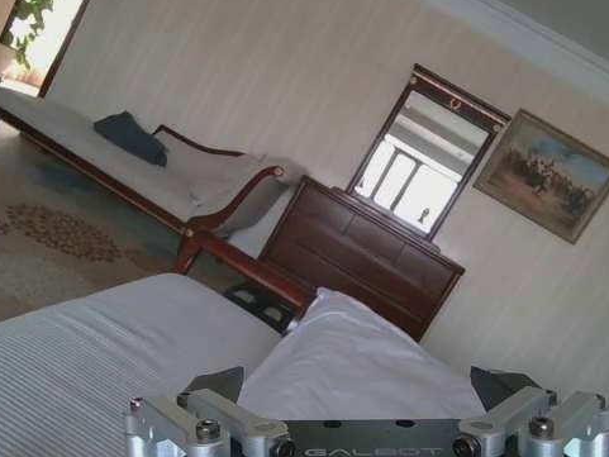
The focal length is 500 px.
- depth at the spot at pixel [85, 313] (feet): 3.5
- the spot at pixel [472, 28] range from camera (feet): 11.0
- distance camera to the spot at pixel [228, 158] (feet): 11.7
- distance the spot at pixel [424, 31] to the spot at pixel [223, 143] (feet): 5.2
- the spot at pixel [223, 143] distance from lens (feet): 12.1
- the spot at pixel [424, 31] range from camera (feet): 11.2
